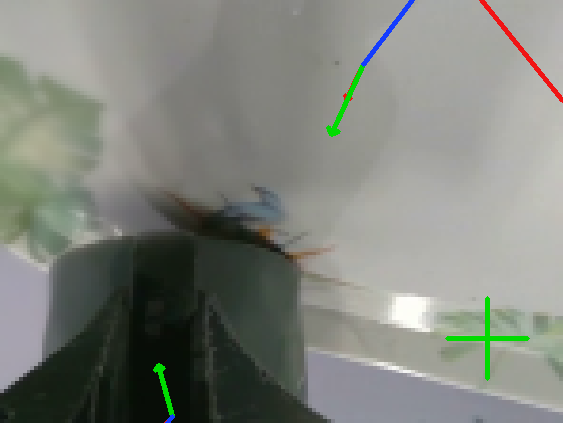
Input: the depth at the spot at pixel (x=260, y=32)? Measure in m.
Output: I'd estimate 0.098 m.
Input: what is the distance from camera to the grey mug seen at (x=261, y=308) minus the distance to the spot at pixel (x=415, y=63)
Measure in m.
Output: Something like 0.061 m.
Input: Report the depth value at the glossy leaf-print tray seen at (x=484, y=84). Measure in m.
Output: Looks like 0.098 m.
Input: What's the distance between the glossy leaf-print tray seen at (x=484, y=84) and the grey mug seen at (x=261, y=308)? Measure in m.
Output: Estimated: 0.086 m.
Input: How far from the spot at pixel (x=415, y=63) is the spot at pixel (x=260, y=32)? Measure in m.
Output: It's about 0.026 m.
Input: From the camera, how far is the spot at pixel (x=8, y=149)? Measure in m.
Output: It's 0.172 m away.
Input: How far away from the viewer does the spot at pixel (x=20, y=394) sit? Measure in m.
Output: 0.076 m.
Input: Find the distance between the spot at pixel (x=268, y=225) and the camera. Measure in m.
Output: Its depth is about 0.170 m.
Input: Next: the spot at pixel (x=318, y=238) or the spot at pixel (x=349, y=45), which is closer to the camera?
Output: It's the spot at pixel (x=349, y=45).
